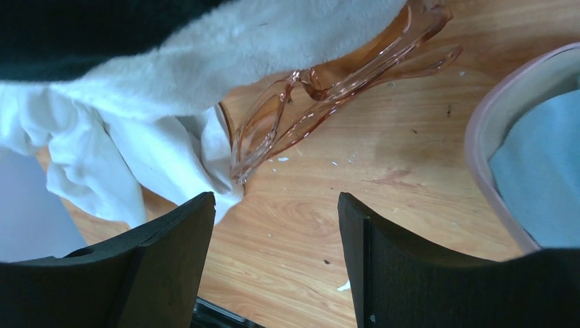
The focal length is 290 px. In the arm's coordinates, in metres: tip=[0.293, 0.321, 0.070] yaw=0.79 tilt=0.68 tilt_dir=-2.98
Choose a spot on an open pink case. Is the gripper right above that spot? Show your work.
Open pink case: at (481, 137)
Spot straight below the gripper: (322, 161)
Error right in the picture: about 0.077 m
Error up in the picture: about 0.048 m
Picture right, in the arm's axes = (cos(yaw), sin(yaw)) = (cos(0.79), sin(0.79)) = (0.704, 0.710)
Picture up, in the arm's axes = (-sin(yaw), cos(yaw)) = (-0.710, 0.704)
Move = error right * picture right + error up * picture up = 0.077 * (0.704, 0.710) + 0.048 * (-0.710, 0.704) = (0.020, 0.088) m
Goal = tip + move = (0.293, 0.321) + (0.020, 0.088) = (0.313, 0.409) m
Length of the move = sqrt(0.020^2 + 0.088^2) = 0.090 m
Lined up (within 0.02 m)? 0.090 >= 0.02, so no
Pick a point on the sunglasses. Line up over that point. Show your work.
Sunglasses: at (321, 96)
Spot straight below the gripper: (322, 161)
Error right in the picture: about -0.003 m
Error up in the picture: about 0.042 m
Picture right, in the arm's axes = (cos(yaw), sin(yaw)) = (cos(0.79), sin(0.79)) = (0.704, 0.710)
Picture up, in the arm's axes = (-sin(yaw), cos(yaw)) = (-0.710, 0.704)
Move = error right * picture right + error up * picture up = -0.003 * (0.704, 0.710) + 0.042 * (-0.710, 0.704) = (-0.032, 0.027) m
Goal = tip + move = (0.293, 0.321) + (-0.032, 0.027) = (0.261, 0.348) m
Length of the move = sqrt((-0.032)^2 + 0.027^2) = 0.042 m
Lined up to begin with (within 0.02 m)? 0.042 >= 0.02, so no
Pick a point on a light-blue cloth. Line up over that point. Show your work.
Light-blue cloth: at (540, 171)
Spot straight below the gripper: (322, 161)
Error right in the picture: about 0.098 m
Error up in the picture: about 0.037 m, ignoring height (the point only appears below the landing spot because of the viewpoint)
Picture right, in the arm's axes = (cos(yaw), sin(yaw)) = (cos(0.79), sin(0.79)) = (0.704, 0.710)
Picture up, in the arm's axes = (-sin(yaw), cos(yaw)) = (-0.710, 0.704)
Move = error right * picture right + error up * picture up = 0.098 * (0.704, 0.710) + 0.037 * (-0.710, 0.704) = (0.043, 0.096) m
Goal = tip + move = (0.293, 0.321) + (0.043, 0.096) = (0.336, 0.417) m
Length of the move = sqrt(0.043^2 + 0.096^2) = 0.105 m
Lined up to begin with (within 0.02 m)? 0.105 >= 0.02, so no
